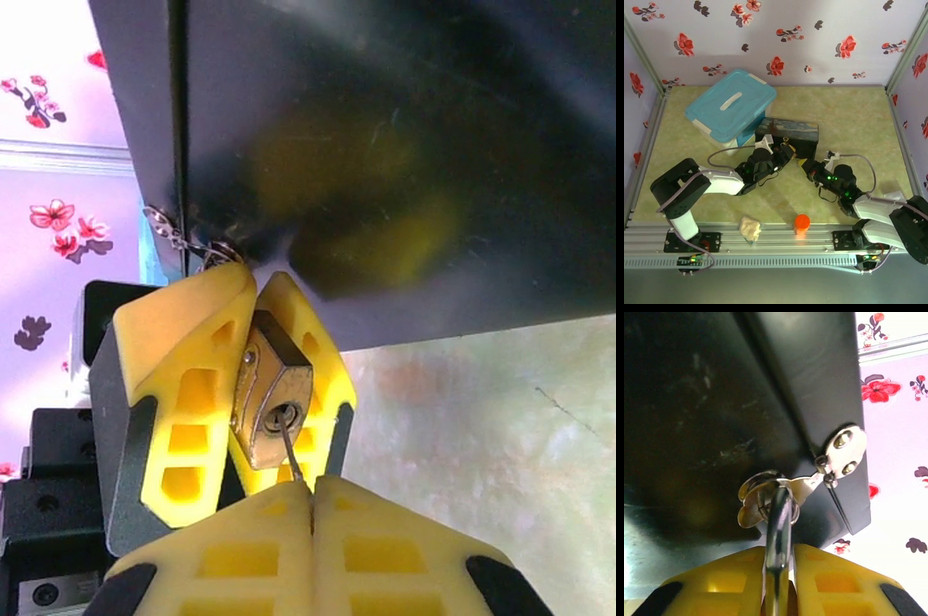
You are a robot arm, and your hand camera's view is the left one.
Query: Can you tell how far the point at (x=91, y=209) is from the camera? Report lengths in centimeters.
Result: 83.7 centimeters.
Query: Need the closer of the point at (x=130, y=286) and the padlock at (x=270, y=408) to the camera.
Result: The padlock at (x=270, y=408).
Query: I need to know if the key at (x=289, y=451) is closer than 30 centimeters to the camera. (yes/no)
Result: Yes.
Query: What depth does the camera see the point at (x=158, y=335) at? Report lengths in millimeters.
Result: 116 millimeters.
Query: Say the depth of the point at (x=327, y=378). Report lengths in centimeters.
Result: 13.1 centimeters.
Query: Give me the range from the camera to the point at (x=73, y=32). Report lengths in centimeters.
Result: 62.2 centimeters.
